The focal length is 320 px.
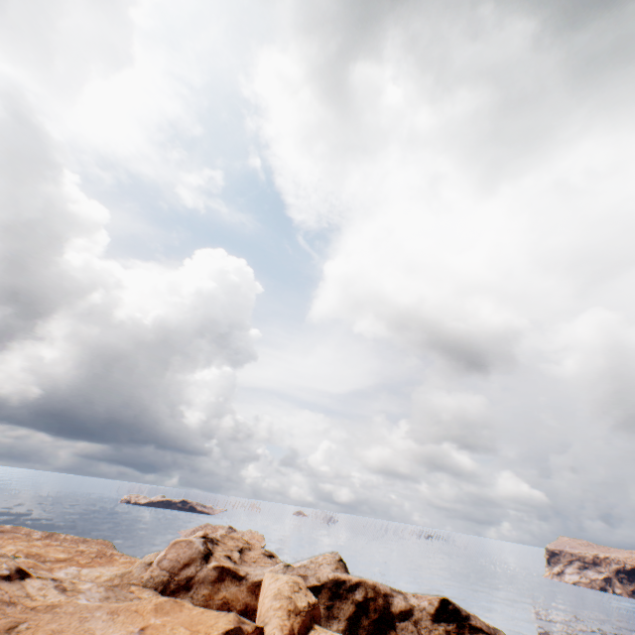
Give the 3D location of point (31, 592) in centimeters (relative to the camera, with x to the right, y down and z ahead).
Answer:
(-2088, 2008, 2316)

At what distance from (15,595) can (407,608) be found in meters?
35.9

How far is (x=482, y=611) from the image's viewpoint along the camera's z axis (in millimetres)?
70312

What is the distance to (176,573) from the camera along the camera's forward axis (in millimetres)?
36375

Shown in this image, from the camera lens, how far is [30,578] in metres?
24.5

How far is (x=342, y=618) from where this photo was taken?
34.1 metres

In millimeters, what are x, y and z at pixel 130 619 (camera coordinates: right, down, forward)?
(-12923, 20875, 21938)

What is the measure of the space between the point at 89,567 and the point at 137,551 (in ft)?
148

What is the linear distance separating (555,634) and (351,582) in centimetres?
5968

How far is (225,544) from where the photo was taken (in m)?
52.0

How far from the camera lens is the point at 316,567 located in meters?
40.5

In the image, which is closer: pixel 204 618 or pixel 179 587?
pixel 204 618

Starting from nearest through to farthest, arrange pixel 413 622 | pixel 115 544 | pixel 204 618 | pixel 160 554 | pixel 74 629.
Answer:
pixel 74 629
pixel 204 618
pixel 413 622
pixel 160 554
pixel 115 544

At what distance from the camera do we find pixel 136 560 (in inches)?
1736

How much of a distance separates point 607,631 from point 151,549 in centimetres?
10631

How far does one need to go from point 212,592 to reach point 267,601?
11721mm

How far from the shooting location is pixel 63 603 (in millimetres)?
23016

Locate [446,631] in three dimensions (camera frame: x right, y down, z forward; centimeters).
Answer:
(1367, 3316, 3353)

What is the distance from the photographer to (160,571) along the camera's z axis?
121 ft

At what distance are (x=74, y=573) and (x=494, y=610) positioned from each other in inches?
3391

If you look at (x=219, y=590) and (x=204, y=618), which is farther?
(x=219, y=590)

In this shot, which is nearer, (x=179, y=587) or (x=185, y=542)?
(x=179, y=587)

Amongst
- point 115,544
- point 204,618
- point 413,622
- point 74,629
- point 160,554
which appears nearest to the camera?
point 74,629
